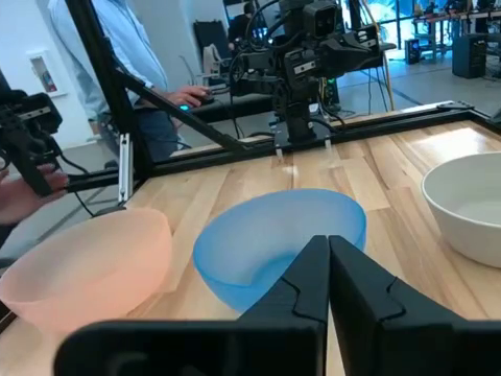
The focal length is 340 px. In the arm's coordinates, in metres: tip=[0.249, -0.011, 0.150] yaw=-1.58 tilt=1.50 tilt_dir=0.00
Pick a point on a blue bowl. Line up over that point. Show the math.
Blue bowl: pixel (280, 245)
Going straight down, the gripper lands: below the image
Error right in the image ≈ -0.057 m
Error up in the image ≈ 0.225 m
Image right, in the arm's axes = (cos(yaw), sin(yaw)) = (cos(-1.58), sin(-1.58)) = (-0.009, -1.000)
Image up, in the arm's axes = (-sin(yaw), cos(yaw)) = (1.000, -0.009)
Move = error right × image right + error up × image up = -0.057 × (-0.009, -1.000) + 0.225 × (1.000, -0.009) = (0.226, 0.055) m
New position = tip + move = (0.249, -0.011) + (0.226, 0.055) = (0.475, 0.044) m
Length of the move = √(0.226² + 0.055²) = 0.233 m
Already lined up (within 0.02 m)? 0.233 ≥ 0.02, so no
